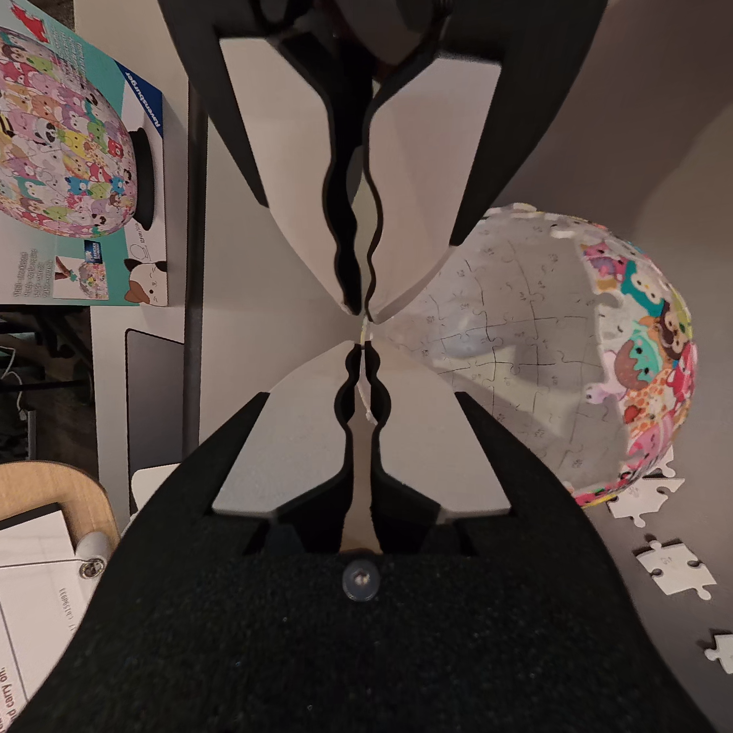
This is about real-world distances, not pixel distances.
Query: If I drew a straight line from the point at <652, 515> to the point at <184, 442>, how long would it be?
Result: Approx. 405 mm.
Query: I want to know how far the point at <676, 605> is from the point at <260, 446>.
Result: Approx. 277 mm.
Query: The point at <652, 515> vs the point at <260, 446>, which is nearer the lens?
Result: The point at <260, 446>.
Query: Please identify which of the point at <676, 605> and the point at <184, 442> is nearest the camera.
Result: The point at <676, 605>.
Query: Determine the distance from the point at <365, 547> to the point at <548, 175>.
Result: Approx. 306 mm.
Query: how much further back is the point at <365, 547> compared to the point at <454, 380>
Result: Approx. 120 mm.
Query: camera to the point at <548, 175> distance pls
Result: Approx. 180 mm.
